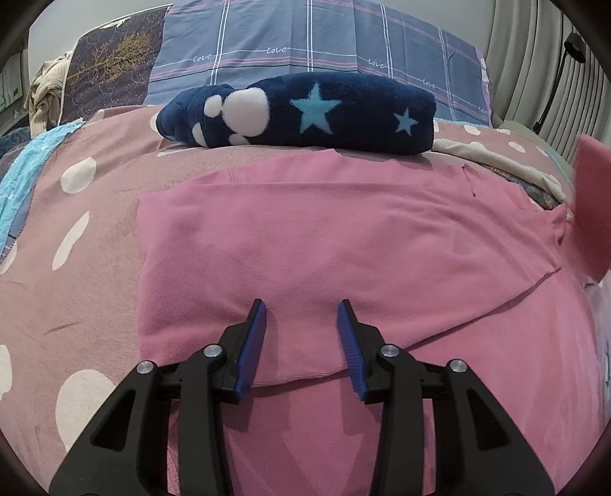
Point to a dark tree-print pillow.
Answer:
[115,69]

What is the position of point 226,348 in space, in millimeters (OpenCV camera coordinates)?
(-28, 37, 78)

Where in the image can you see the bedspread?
(76, 244)

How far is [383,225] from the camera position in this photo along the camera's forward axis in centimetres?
14.6

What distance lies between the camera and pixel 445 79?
654 mm

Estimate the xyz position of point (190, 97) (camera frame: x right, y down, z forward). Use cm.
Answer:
(-14.6, -19.6, 23.4)

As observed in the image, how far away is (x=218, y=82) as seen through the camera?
1.800 ft

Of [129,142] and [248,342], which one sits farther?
[129,142]

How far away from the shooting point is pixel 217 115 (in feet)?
0.755

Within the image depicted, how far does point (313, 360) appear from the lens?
0.094 metres

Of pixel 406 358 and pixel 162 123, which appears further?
pixel 162 123

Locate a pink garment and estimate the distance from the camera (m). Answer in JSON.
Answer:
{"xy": [325, 244], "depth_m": 0.133}

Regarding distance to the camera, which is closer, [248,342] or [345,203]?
[248,342]

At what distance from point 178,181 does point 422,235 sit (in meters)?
0.202

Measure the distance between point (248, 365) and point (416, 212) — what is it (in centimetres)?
15.0

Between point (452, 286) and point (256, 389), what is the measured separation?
11.8 centimetres

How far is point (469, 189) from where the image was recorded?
0.669 ft

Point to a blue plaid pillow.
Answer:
(313,38)

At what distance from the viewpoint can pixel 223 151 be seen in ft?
0.733

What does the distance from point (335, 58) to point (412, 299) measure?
805 millimetres

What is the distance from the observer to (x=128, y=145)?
0.284 m
